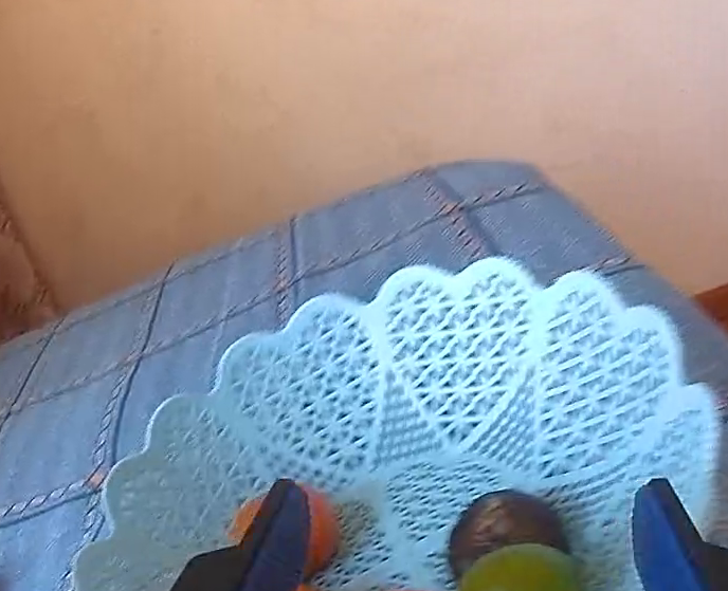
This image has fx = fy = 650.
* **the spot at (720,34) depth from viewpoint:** 105.3 cm
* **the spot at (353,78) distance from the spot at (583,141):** 43.9 cm
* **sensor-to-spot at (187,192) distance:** 114.4 cm
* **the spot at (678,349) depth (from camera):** 17.8 cm
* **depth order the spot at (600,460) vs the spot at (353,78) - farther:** The spot at (353,78)
